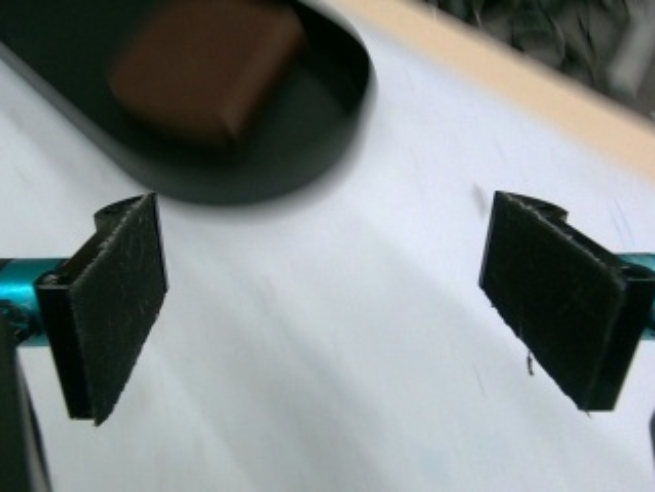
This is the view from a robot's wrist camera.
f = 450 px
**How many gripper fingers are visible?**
There are two gripper fingers.

**Please tell me the depth of the tray at (316,113) as seen from the camera. (in mm)**
258 millimeters

**Is the distance from the camera to the spot at (316,339) greater than the distance to the surface at (267,46)? Reply YES or NO.**
NO

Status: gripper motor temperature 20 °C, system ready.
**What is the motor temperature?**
20 °C

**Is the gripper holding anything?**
No, it's empty.

**How far apart, point to point, are the spot at (316,339) and the tray at (316,113)? (in mm)**
133 millimeters

**What distance is there between the surface at (383,423) and the surface at (639,171)? (in mm)**
211 millimeters

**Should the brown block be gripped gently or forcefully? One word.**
Gently

